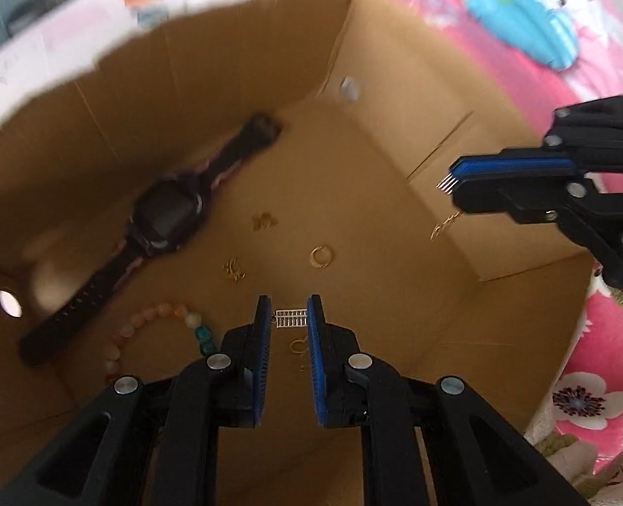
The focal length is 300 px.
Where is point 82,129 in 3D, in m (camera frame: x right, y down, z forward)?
(-0.100, -0.053, 0.096)

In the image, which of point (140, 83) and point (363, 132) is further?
point (363, 132)

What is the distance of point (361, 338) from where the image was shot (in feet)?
0.563

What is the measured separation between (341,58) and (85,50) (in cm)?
26.0

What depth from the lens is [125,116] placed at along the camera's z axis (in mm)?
110

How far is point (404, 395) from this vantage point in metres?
0.066

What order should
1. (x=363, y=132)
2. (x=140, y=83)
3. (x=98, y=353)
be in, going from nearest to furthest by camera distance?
(x=140, y=83) → (x=98, y=353) → (x=363, y=132)

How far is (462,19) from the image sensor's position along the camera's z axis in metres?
0.285

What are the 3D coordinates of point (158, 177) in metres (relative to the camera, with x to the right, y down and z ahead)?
(-0.096, -0.046, 0.167)

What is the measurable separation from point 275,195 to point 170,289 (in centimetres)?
8.5

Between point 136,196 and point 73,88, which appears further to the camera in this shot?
point 136,196

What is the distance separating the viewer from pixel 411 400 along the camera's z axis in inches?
2.71

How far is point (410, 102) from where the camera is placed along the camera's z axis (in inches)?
6.64

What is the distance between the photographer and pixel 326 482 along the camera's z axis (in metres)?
0.126

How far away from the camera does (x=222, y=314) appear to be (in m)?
0.158

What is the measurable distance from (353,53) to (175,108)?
0.125m

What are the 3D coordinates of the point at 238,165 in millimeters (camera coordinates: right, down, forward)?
(-45, -54, 180)

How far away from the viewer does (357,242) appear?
0.187m

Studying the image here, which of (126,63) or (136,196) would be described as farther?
(136,196)

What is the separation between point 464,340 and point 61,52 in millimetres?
448

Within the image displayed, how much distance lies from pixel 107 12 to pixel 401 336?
44.9cm

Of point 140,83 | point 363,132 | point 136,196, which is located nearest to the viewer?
point 140,83

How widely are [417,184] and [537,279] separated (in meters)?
0.112
